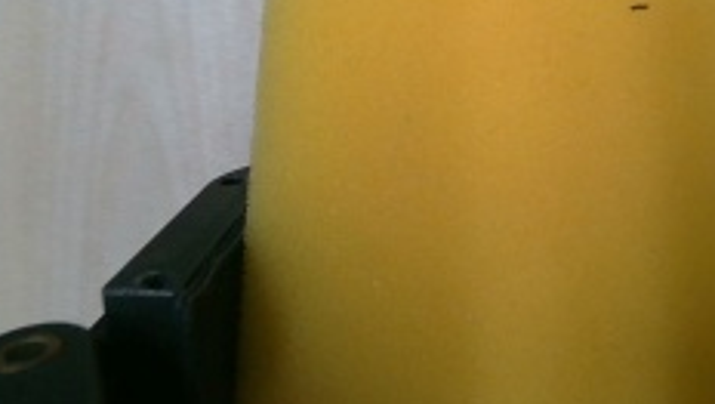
Seen from the camera, the surface at (x=553, y=235) lies at a depth of 2.4 inches.
The surface at (x=226, y=331) sits 2.8 inches from the camera.
The direct distance between the surface at (x=315, y=393) and the surface at (x=204, y=331) works out to 0.5 inches.
Between the surface at (x=553, y=235) and the surface at (x=226, y=331), the distance is 1.3 inches.
Measured from the camera, the surface at (x=636, y=242) is 2.3 inches away.
Seen from the camera, the surface at (x=204, y=331) lies at a depth of 2.6 inches.
The surface at (x=16, y=57) sits 7.0 inches from the camera.
Looking through the camera, the surface at (x=315, y=393) is about 2.6 inches away.
